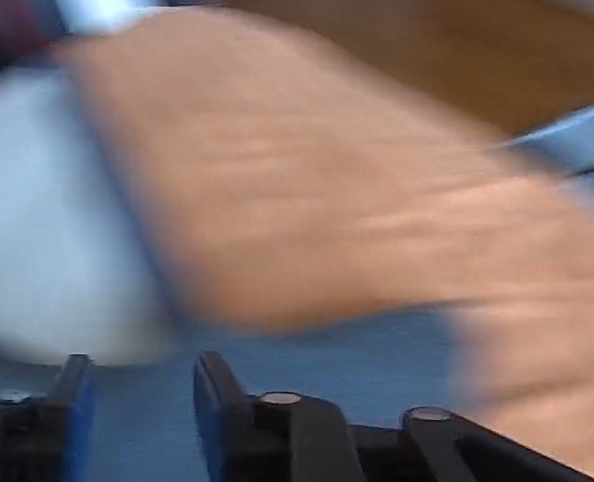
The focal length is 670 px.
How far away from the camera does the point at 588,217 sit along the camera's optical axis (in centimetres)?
32.2

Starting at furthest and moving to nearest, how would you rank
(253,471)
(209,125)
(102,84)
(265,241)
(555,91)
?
(555,91), (102,84), (209,125), (265,241), (253,471)

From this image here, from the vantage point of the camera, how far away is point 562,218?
0.325 meters

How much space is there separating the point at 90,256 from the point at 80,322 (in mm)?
49

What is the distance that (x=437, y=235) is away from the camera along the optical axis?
12.95 inches

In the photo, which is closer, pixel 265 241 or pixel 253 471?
pixel 253 471

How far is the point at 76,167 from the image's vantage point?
446 millimetres

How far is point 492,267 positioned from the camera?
0.309 m

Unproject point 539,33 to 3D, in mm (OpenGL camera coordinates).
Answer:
(499, 399, -1257)

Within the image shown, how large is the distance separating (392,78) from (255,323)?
1051 millimetres

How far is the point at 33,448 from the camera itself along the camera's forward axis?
85 millimetres

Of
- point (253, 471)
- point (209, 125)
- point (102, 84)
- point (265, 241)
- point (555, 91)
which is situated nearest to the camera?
point (253, 471)

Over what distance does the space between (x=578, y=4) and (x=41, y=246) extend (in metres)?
1.304

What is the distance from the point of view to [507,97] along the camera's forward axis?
1.129 meters

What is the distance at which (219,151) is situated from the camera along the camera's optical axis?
408mm

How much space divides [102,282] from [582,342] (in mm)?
239

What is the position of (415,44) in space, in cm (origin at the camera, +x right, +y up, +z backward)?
(25.5, 39.6, -135.1)

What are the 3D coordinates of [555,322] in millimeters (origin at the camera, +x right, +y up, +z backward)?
(112, -34, -276)

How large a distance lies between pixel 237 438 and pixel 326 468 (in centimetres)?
2.1

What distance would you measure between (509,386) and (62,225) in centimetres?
27.8

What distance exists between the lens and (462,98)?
1166 mm

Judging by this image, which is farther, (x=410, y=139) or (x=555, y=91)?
(x=555, y=91)

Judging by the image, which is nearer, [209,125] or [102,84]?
[209,125]
